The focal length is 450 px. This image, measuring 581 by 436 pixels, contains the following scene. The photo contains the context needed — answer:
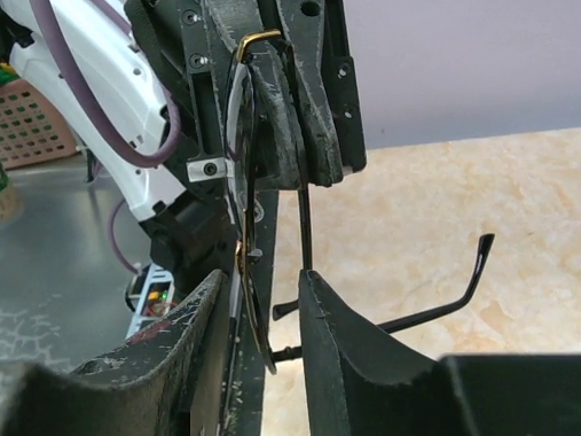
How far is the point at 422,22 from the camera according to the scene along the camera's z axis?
63.9cm

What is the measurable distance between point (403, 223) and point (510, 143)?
0.768 feet

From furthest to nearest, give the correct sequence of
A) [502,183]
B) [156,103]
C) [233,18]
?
[502,183]
[156,103]
[233,18]

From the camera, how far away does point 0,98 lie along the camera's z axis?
28.78 inches

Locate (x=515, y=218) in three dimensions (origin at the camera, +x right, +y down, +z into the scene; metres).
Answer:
(0.283, 0.001, 0.571)

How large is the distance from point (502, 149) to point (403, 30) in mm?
229

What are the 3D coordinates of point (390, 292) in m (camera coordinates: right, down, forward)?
(0.114, 0.085, 0.518)

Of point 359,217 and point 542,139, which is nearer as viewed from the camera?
point 359,217

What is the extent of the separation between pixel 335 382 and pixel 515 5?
70.0 centimetres

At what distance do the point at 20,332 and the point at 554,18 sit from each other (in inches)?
32.50

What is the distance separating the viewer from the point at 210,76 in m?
0.189

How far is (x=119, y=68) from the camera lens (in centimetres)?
32.8

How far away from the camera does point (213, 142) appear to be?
7.99 inches

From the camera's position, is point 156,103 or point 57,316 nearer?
point 156,103

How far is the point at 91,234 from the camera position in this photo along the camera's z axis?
0.667 m

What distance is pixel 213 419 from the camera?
10.7cm

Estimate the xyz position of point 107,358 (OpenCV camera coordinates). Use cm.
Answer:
(-3.2, 2.5, 7.7)

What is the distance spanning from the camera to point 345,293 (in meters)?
0.526

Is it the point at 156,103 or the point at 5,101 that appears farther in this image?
the point at 5,101

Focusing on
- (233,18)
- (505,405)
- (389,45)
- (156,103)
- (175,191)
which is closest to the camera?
(505,405)

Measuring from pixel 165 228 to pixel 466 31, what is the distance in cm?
50.9

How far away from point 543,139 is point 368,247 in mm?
338

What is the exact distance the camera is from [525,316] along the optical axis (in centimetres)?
47.1
